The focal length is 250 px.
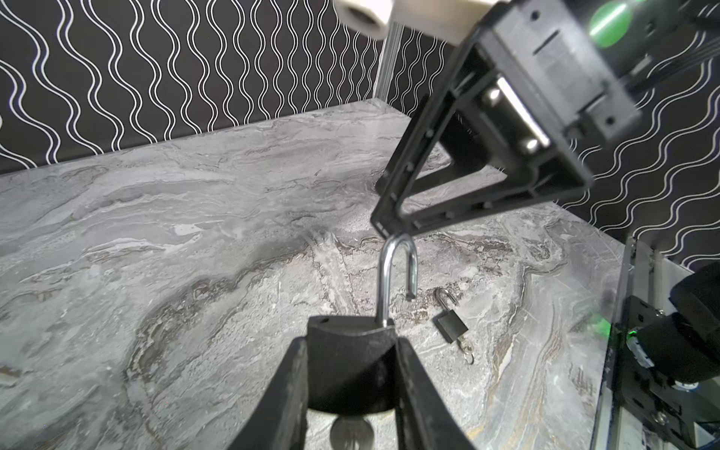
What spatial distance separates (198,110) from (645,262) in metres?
0.922

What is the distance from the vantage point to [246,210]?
15.52 inches

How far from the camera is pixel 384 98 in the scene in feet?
2.831

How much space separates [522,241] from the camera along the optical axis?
0.461 meters

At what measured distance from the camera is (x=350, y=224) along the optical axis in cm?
41.4

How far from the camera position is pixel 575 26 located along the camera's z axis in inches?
3.44

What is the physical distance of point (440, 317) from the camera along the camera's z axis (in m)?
0.330

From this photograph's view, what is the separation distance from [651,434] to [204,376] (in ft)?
1.559

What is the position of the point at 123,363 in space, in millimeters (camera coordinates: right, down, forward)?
(-216, 135, 236)

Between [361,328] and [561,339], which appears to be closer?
[361,328]

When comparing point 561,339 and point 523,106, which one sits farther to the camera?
point 561,339

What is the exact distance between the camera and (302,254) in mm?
357

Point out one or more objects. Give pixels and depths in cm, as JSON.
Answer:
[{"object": "black padlock", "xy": [351, 370], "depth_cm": 8.4}, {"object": "key", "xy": [467, 348], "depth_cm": 30.6}]

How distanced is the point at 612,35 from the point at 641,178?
594mm

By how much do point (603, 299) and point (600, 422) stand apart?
191 millimetres

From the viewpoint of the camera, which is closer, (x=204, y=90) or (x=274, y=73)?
(x=204, y=90)

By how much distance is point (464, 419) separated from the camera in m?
0.256

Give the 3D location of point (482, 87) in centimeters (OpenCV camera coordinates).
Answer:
(4.5, -4.0, 8.8)
